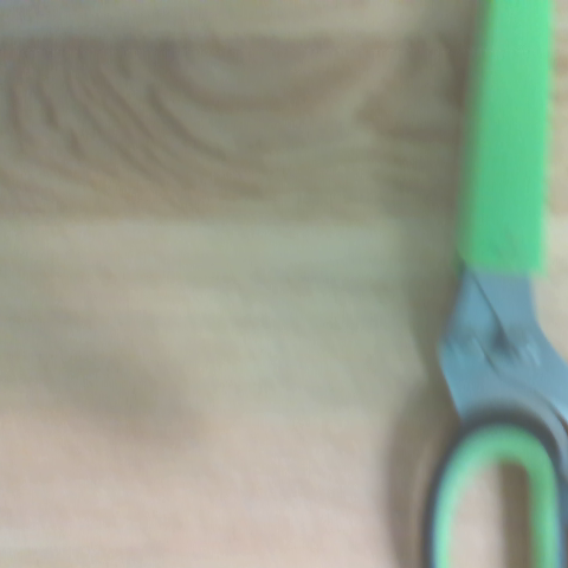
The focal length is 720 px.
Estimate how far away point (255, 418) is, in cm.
19.1
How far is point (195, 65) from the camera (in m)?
0.198
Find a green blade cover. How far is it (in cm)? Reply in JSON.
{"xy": [503, 178], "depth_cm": 17.6}
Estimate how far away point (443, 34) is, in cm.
19.8
